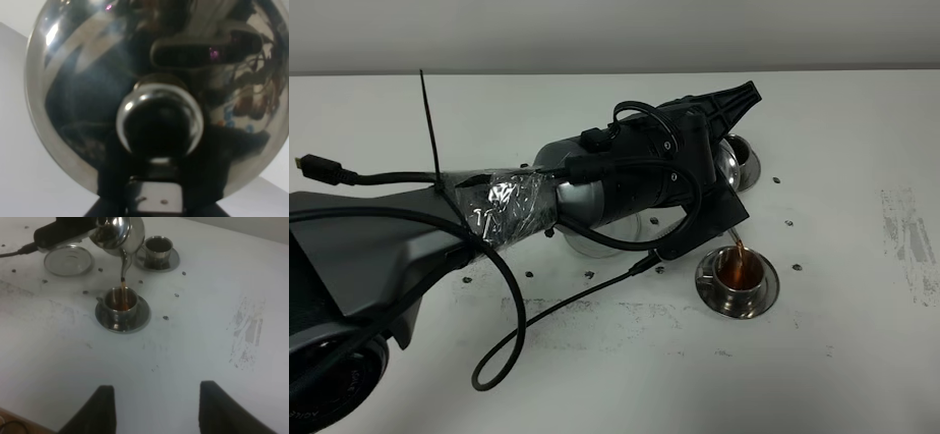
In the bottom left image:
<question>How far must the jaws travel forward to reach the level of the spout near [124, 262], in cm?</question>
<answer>Roughly 31.3cm</answer>
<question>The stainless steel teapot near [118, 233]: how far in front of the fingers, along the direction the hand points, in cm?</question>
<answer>Roughly 28.2cm</answer>
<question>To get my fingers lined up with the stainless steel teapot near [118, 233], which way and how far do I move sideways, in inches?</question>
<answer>Left 1.5in</answer>
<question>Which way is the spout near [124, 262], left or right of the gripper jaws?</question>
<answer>Left</answer>
